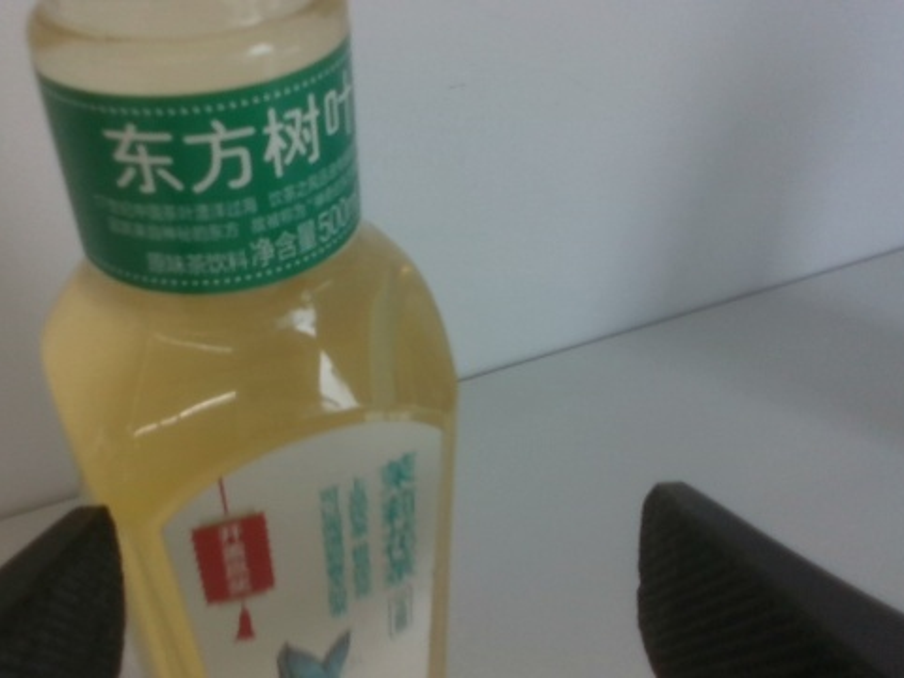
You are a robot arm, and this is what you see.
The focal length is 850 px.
### With a tolerance of 2.9 cm, is the gripper pointed at the bottle at pixel (251,398)?
no

### Going 9.1 cm along the direction the fingers point: short of the bottle at pixel (251,398) still?
yes

